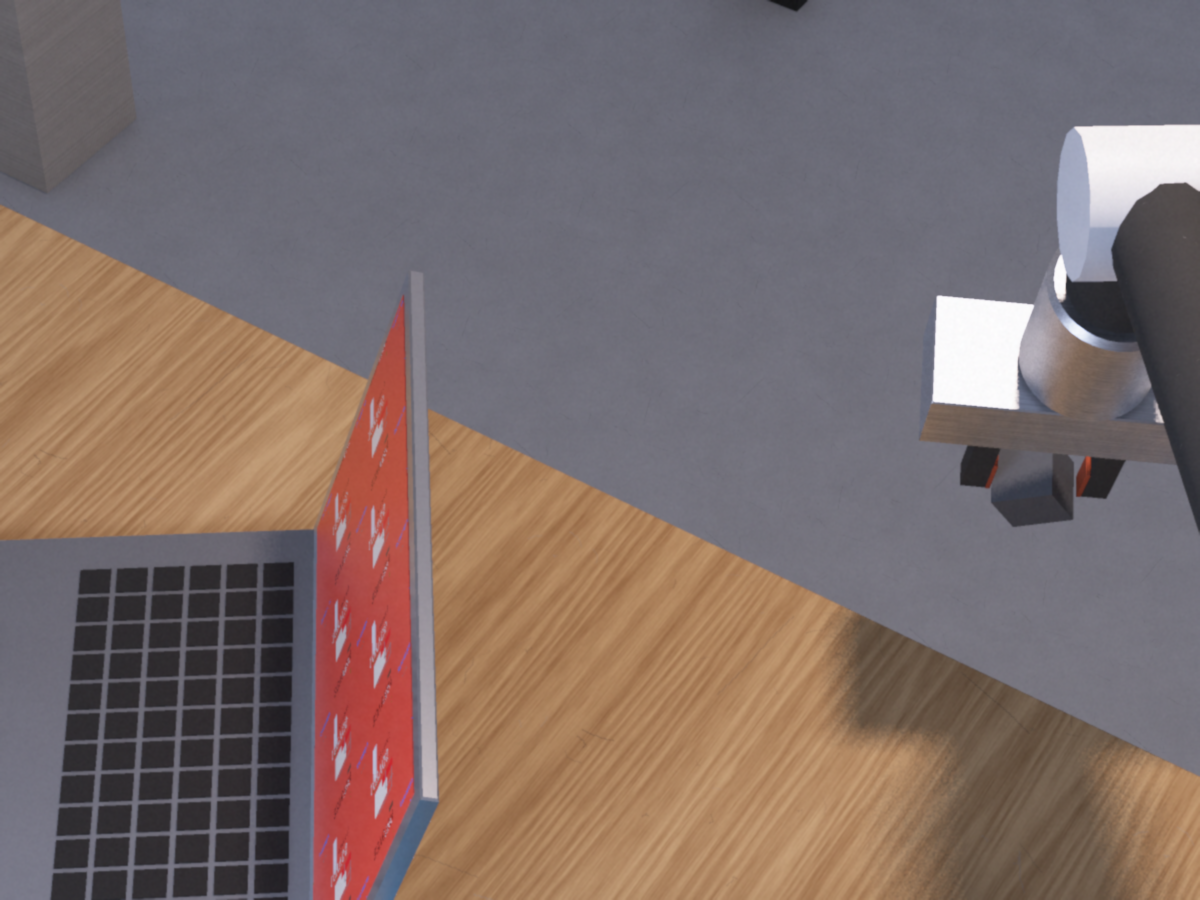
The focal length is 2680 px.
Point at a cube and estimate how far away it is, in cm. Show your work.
Pixel: (1033, 487)
Edge pixels: (991, 487), (1073, 487)
Apparent span = 1073 - 991 = 82 px
True span ≈ 4.3 cm
Distance from the camera = focal length * true span / apparent span = 2680 * 4.3 / 82 = 140.5 cm
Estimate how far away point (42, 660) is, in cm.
135.9
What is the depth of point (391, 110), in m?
3.106
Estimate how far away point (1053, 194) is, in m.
3.025
